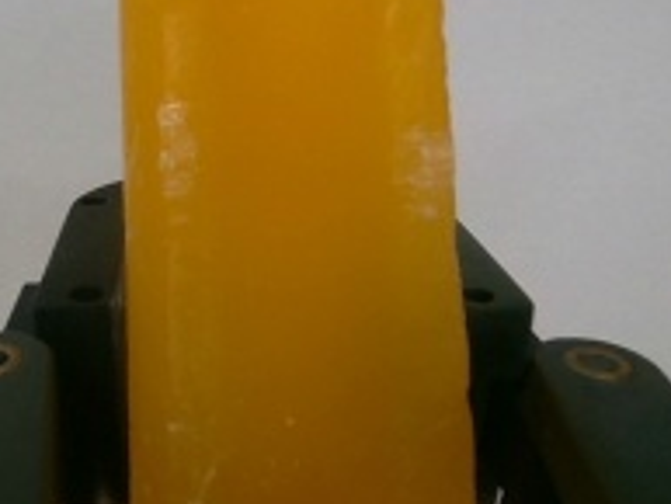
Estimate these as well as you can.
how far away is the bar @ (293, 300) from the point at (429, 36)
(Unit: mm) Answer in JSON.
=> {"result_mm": 32}
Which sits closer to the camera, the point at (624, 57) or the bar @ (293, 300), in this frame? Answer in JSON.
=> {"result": "bar @ (293, 300)"}
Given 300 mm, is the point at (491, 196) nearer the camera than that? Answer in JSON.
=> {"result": true}
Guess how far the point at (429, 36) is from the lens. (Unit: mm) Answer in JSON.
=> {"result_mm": 84}
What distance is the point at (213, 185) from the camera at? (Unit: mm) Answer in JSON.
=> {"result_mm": 76}
